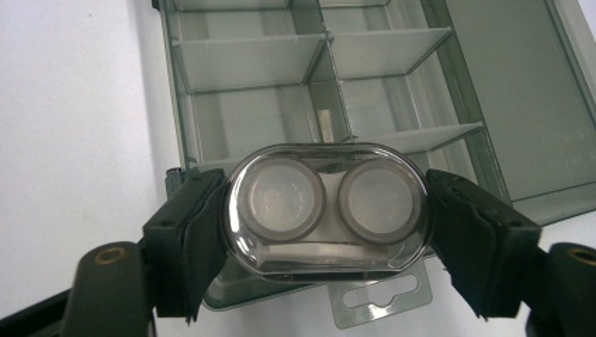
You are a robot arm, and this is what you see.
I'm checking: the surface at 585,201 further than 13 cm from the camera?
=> Yes.
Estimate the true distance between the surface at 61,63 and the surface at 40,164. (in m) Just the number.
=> 0.050
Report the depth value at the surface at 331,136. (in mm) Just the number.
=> 152
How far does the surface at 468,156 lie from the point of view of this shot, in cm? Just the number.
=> 16.1
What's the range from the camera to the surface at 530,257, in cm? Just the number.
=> 6.2
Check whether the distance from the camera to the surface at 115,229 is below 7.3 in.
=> Yes.
